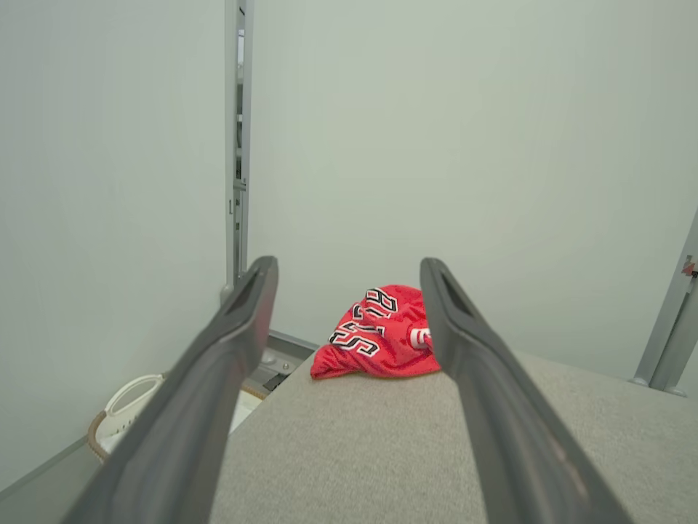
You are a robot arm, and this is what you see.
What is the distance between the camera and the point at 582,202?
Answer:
Roughly 26.8 inches from the viewpoint.
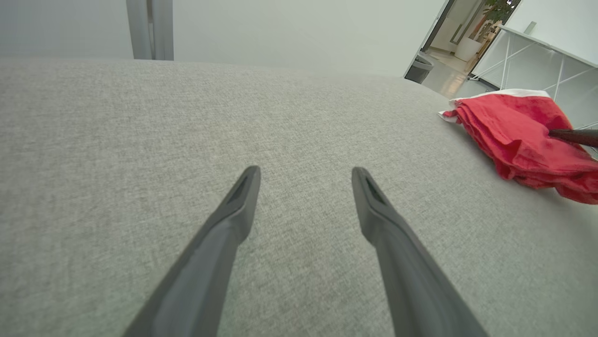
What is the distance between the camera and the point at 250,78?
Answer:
Roughly 10.0 inches from the viewpoint.
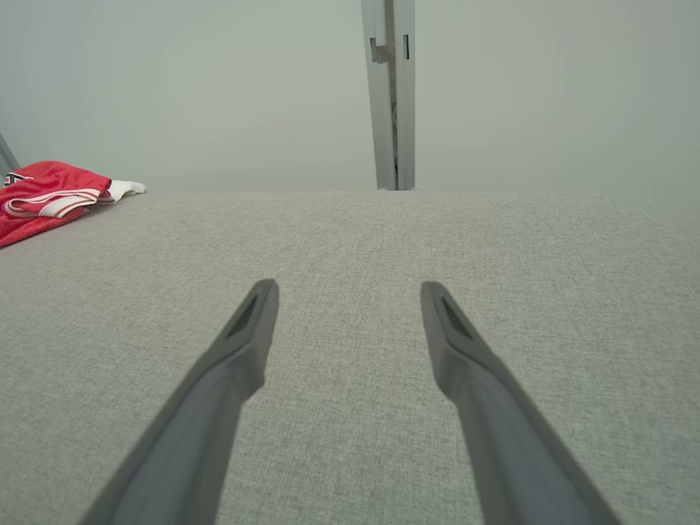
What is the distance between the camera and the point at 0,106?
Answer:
Roughly 32.2 inches from the viewpoint.
